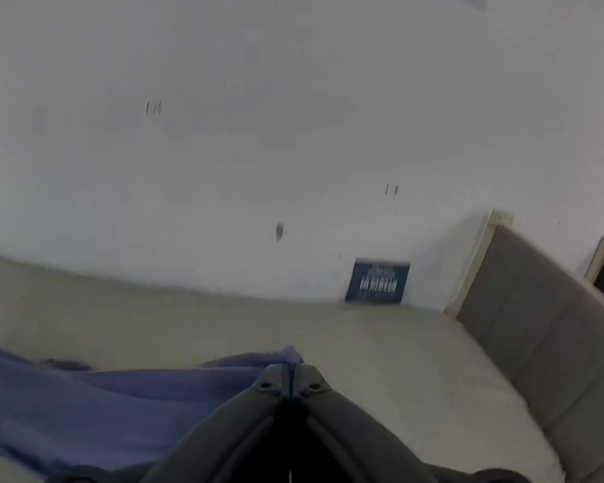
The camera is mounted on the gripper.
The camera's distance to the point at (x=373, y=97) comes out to 649 millimeters.
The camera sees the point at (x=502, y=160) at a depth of 748 millimeters.
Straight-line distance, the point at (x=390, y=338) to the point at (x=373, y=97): 567 millimeters.
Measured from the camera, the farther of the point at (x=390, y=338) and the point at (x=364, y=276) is the point at (x=364, y=276).
